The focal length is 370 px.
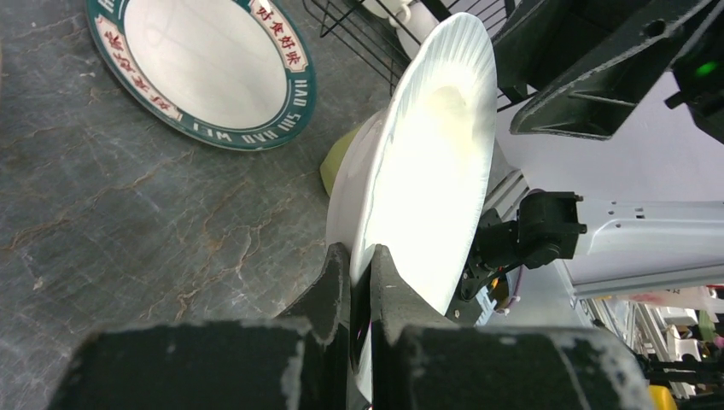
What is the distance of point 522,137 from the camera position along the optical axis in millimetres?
766

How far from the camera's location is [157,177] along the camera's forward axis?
0.279 meters

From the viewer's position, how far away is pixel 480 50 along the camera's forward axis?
0.571 feet

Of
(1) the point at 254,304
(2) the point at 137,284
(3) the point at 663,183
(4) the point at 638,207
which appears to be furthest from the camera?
(3) the point at 663,183

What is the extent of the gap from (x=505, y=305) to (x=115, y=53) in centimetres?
57.0

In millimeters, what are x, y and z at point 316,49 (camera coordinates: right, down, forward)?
(-63, -190, 448)

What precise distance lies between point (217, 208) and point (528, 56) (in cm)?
25.7

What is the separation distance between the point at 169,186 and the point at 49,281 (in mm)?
96

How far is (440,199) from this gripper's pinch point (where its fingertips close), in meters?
0.089

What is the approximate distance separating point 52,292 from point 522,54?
32.1 centimetres

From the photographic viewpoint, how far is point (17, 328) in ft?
0.670

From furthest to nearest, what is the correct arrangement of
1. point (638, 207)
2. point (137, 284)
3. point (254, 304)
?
point (638, 207), point (254, 304), point (137, 284)

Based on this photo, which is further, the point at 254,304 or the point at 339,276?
the point at 254,304

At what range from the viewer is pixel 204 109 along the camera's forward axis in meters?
0.313

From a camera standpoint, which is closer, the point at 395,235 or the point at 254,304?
the point at 395,235

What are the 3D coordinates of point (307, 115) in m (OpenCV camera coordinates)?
(-0.061, -0.092, 0.374)

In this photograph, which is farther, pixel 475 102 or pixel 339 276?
pixel 475 102

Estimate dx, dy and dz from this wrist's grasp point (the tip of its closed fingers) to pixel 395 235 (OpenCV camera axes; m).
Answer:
(0.016, -0.004, 0.041)

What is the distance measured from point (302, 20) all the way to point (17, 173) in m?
0.332

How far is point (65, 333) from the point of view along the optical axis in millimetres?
217

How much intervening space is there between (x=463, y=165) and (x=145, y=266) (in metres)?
0.226

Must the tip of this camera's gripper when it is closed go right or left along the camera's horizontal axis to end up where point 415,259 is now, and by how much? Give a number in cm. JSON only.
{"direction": "right", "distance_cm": 2.9}

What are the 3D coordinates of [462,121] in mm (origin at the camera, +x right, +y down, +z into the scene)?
(52, -47, 205)

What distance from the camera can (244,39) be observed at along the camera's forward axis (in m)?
0.367

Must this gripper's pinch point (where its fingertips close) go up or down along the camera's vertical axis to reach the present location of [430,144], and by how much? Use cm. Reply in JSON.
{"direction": "up", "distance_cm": 5.1}

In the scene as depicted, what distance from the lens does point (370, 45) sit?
53.6 centimetres

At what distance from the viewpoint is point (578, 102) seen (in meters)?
0.208
